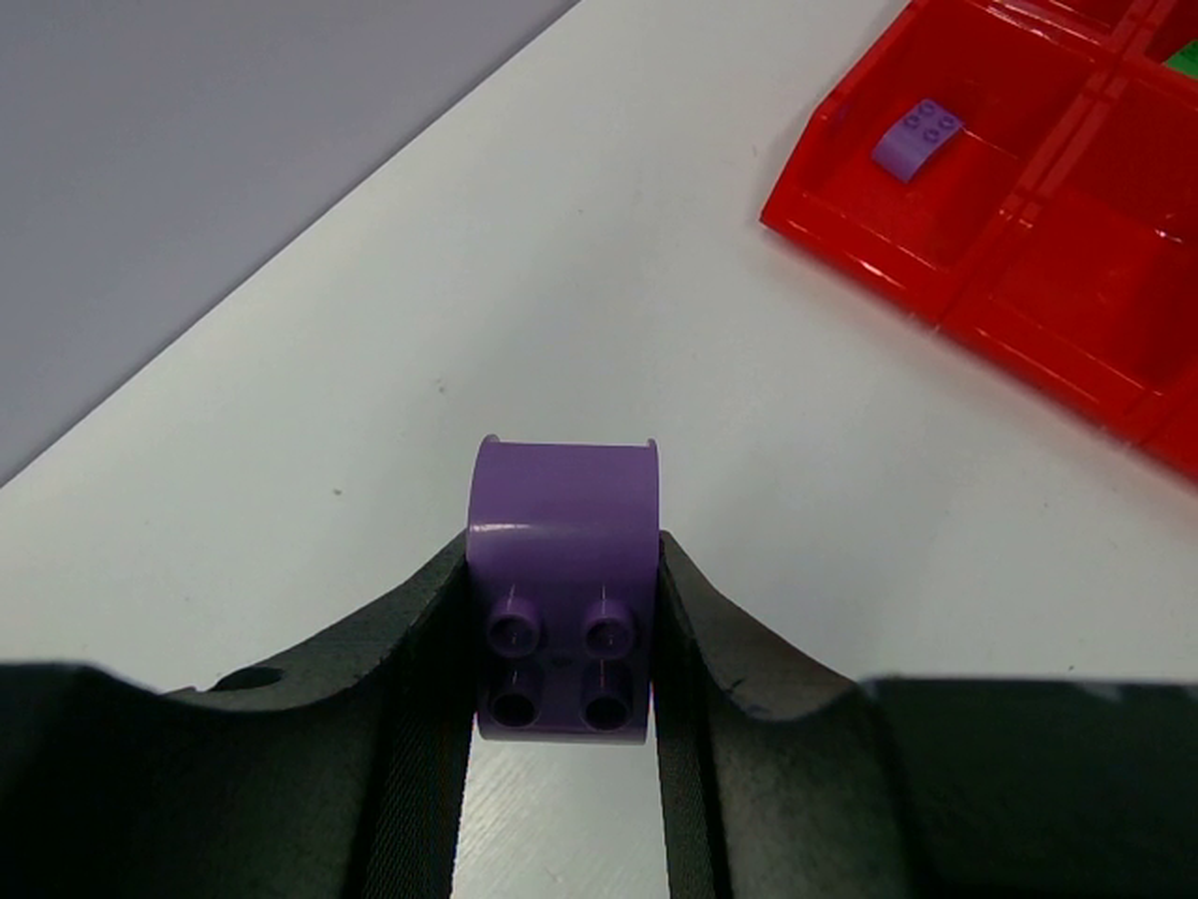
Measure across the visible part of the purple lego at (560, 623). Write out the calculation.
Actual span: about 5.4 cm
Endpoints: (558, 738), (564, 446)
Span in pixels = sqrt((564 - 558)^2 + (738 - 446)^2) = 292 px
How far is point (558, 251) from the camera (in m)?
0.458
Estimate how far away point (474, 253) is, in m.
0.457
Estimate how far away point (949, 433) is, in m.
0.414
